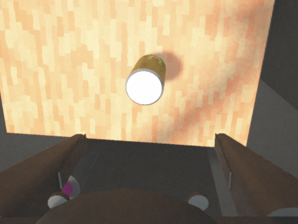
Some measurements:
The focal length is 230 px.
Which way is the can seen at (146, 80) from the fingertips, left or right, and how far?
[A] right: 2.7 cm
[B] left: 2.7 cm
[B] left: 2.7 cm
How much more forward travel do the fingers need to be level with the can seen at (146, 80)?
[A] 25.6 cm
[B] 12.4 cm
[A] 25.6 cm
